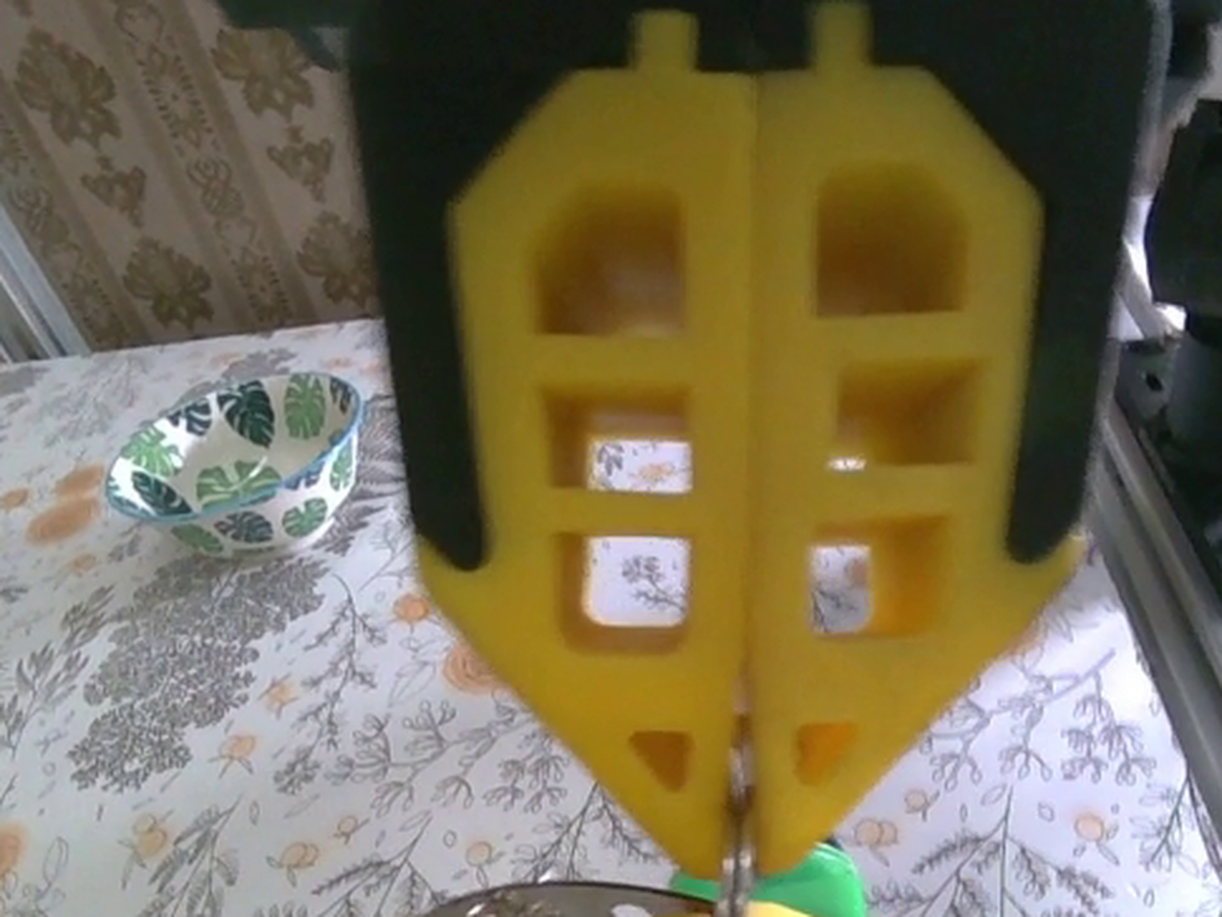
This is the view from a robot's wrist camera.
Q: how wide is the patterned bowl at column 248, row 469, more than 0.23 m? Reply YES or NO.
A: NO
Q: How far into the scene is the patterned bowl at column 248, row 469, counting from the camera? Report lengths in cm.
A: 51.7
